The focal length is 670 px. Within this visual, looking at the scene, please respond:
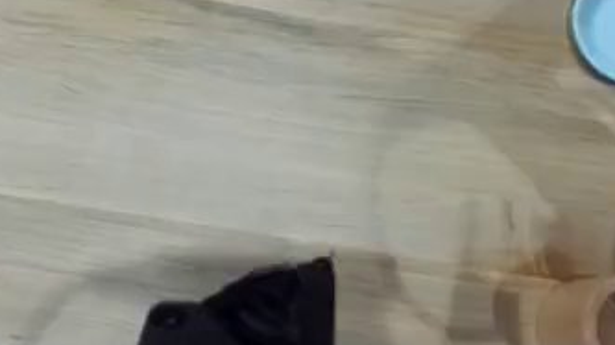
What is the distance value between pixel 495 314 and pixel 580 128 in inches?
5.24

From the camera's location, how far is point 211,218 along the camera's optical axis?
395mm

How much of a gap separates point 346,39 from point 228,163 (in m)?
0.108

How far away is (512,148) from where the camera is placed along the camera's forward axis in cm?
42.1

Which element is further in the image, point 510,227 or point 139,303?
point 510,227

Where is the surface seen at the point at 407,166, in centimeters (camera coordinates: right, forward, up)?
(6.2, 41.2, 0.3)

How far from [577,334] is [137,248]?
24.9cm

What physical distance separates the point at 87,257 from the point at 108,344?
5.0 cm

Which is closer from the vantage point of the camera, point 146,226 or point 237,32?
point 146,226

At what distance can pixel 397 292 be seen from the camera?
395 millimetres

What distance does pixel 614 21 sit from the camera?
441mm

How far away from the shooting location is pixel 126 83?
0.408 m

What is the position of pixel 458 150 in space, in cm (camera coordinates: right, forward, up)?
(9.5, 41.7, 1.4)

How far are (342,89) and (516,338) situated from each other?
18.5 cm

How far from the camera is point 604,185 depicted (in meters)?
0.421

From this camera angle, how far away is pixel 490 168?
0.417 metres

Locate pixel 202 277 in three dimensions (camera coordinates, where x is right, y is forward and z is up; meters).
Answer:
(-0.060, 0.387, -0.061)

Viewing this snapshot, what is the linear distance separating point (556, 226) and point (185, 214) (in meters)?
0.228

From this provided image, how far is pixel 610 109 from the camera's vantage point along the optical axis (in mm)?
432

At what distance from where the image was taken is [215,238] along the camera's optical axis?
0.393m
